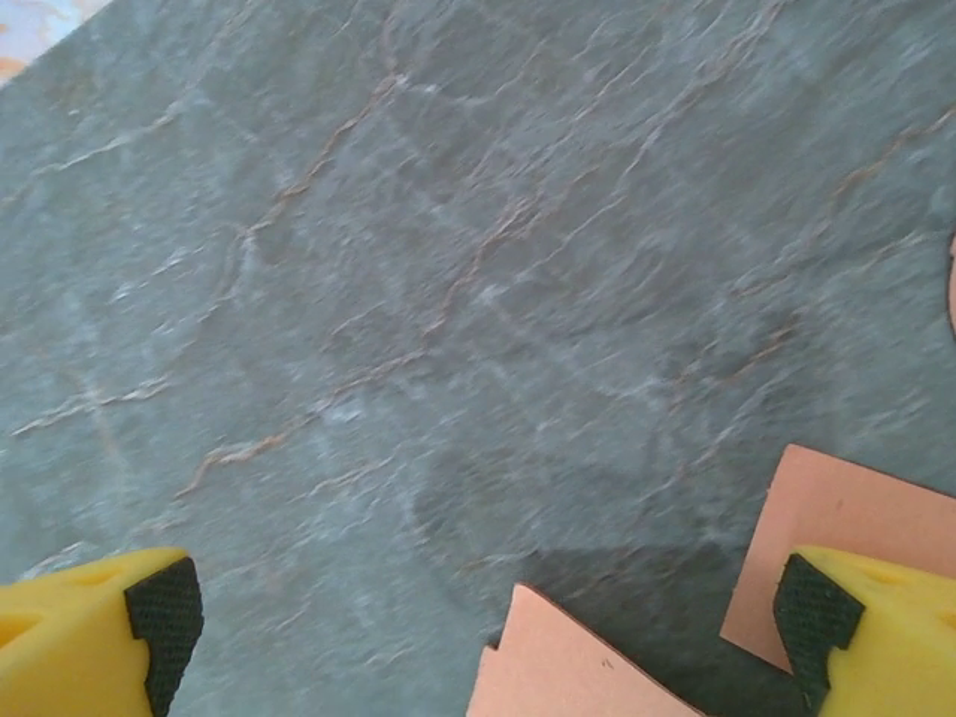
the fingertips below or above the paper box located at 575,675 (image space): above
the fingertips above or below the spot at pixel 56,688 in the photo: above
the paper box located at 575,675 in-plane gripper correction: 16 millimeters to the right / 27 millimeters down
